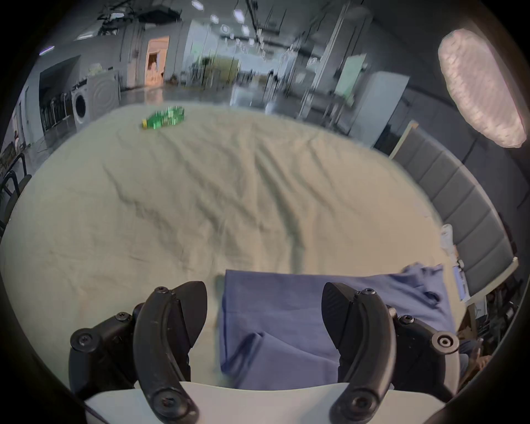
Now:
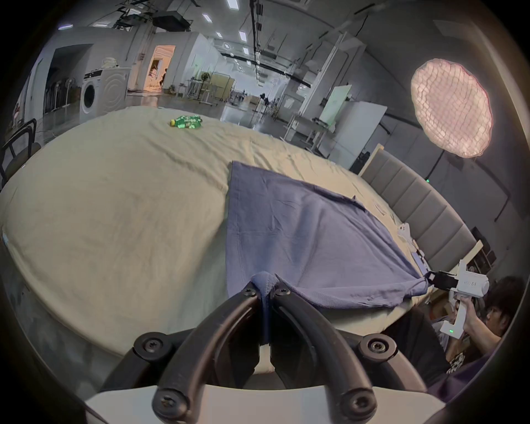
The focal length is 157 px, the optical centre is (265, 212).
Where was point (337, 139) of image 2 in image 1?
[357, 113]
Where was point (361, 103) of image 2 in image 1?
[379, 73]
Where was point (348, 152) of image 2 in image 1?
[371, 127]
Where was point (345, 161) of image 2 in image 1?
[369, 136]
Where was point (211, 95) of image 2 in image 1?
[216, 78]
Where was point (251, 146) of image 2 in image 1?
[252, 137]
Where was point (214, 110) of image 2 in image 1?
[221, 93]
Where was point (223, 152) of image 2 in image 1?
[202, 159]
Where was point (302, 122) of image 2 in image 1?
[316, 96]
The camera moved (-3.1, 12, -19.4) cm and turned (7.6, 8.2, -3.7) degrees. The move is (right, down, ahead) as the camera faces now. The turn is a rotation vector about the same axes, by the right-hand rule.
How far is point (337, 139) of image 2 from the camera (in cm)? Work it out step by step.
Same point in image 1: (357, 113)
Lens distortion: too large to triangulate
Depth by eye ≈ 334.7 cm
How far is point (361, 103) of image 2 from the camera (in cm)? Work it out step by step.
Same point in image 1: (379, 73)
Lens distortion: too large to triangulate
Depth by eye ≈ 260.5 cm
